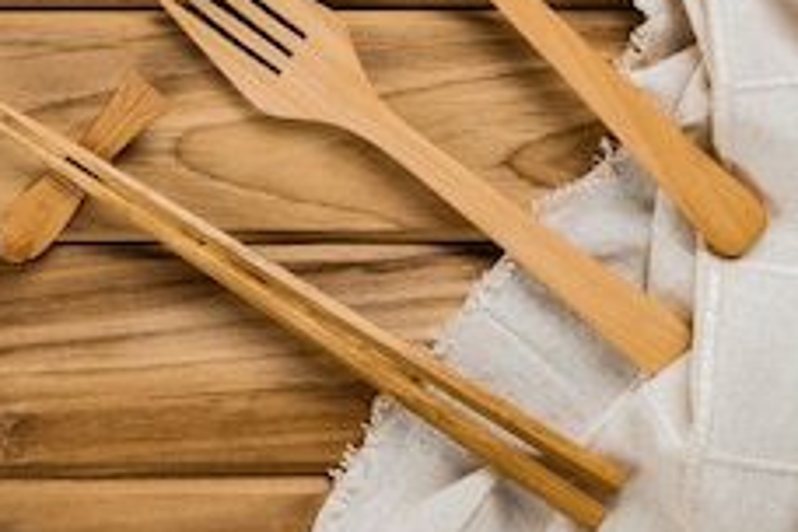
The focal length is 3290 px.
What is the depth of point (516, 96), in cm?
103.5
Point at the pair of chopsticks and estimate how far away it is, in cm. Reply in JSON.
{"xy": [341, 334], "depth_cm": 100.0}
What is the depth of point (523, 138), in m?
1.035
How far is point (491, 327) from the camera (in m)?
1.021
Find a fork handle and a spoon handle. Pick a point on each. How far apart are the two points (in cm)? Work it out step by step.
Fork handle: pixel (533, 243), depth ≈ 100.2 cm
Spoon handle: pixel (628, 113), depth ≈ 99.7 cm
Difference in the image plane ≈ 4.9 cm
Depth difference = 100.2 − 99.7 = 0.5 cm
Distance = √(difference in the image plane² + depth difference²) = √(4.9² + 0.5²) = 4.9 cm
